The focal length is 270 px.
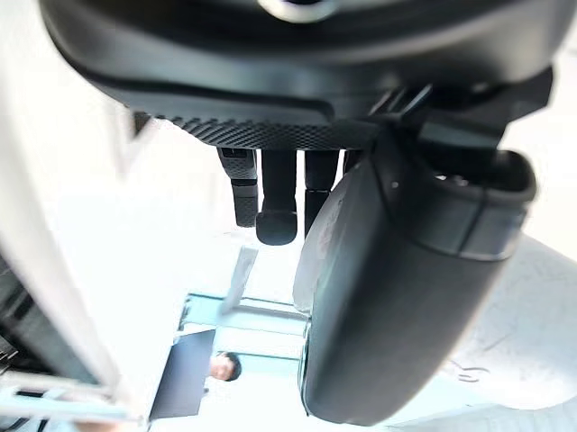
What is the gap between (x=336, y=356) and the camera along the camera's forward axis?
0.066 m

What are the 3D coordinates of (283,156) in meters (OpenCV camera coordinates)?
(-0.008, -0.035, 0.129)

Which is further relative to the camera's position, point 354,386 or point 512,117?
point 354,386

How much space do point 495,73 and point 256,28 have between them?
0.123 feet

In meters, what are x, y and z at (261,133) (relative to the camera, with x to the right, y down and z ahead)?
(-0.011, -0.028, 0.078)

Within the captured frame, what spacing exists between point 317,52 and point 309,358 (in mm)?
78

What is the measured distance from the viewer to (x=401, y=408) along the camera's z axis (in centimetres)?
7.2

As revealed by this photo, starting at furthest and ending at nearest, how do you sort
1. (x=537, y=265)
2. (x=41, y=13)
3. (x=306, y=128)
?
(x=537, y=265)
(x=306, y=128)
(x=41, y=13)

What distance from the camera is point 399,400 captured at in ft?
0.229

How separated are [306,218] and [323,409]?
0.315 feet

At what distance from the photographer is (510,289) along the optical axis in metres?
0.095

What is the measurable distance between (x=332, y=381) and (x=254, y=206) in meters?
0.110

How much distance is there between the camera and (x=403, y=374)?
0.206ft

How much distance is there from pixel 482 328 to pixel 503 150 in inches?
2.91

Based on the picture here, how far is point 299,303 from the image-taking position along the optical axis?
0.360ft

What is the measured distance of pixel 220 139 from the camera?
0.285 feet

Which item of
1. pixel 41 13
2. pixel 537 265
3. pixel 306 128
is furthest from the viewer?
pixel 537 265

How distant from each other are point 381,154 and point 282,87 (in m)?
0.021

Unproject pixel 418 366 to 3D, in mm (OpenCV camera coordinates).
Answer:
(27, 31, 60)

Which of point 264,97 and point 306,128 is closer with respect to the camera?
point 264,97

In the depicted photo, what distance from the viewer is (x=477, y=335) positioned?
0.314 ft

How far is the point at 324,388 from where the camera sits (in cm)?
7.6

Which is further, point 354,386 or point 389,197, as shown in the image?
point 354,386
